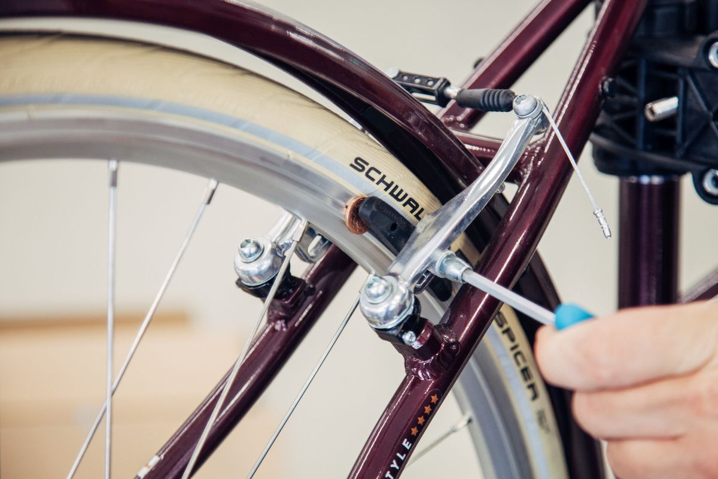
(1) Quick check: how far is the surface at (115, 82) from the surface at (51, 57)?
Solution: 2.6cm.
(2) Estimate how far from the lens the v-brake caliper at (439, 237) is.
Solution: 43.4cm.
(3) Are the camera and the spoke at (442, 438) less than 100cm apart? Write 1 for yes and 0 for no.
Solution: 1
